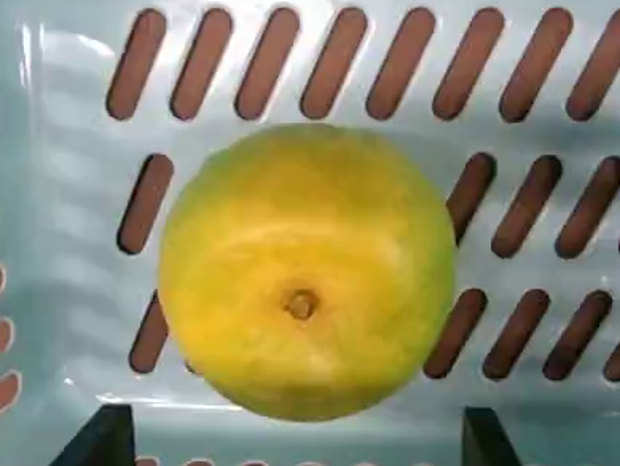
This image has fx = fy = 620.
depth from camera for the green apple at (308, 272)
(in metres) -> I'd estimate 0.146 m.
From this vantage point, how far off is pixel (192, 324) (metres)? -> I'd estimate 0.156 m.
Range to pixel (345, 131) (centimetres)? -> Maybe 17.2 cm.
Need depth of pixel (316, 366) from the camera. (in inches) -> About 6.0 in.
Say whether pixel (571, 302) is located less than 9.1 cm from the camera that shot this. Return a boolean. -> false
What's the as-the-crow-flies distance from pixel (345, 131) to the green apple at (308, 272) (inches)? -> That's roughly 1.8 in.
